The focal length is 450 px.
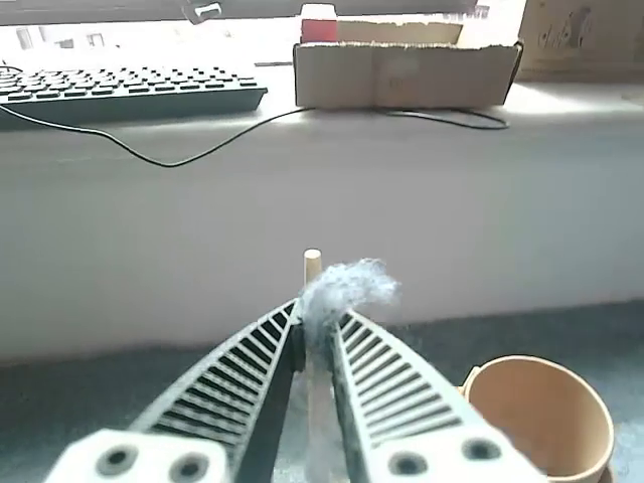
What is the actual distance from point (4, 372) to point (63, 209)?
0.770ft

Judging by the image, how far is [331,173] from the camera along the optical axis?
447mm

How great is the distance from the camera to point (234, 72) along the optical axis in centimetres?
40.2

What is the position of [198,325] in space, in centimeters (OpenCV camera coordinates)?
(-14.3, 9.8, 53.0)

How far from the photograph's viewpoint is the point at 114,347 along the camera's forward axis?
0.53 metres

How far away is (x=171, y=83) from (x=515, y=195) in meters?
0.36

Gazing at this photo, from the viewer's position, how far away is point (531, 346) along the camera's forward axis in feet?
1.76

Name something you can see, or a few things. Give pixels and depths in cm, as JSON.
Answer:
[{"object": "keyboard", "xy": [121, 91], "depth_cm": 36.9}, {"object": "cardboard box", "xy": [404, 70], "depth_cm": 37.5}]

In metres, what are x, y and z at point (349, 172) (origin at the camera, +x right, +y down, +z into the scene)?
(0.028, -0.069, 0.450)

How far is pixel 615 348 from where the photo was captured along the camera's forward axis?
1.744 ft

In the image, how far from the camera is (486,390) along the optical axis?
0.934ft

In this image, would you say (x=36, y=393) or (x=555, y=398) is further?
(x=36, y=393)

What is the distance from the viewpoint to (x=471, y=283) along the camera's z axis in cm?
55.5

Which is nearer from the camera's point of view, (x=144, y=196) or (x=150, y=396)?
(x=144, y=196)

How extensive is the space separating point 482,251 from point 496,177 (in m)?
0.10

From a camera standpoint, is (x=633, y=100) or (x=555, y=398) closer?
(x=555, y=398)

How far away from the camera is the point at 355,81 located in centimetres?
37.8

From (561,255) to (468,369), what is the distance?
181 millimetres
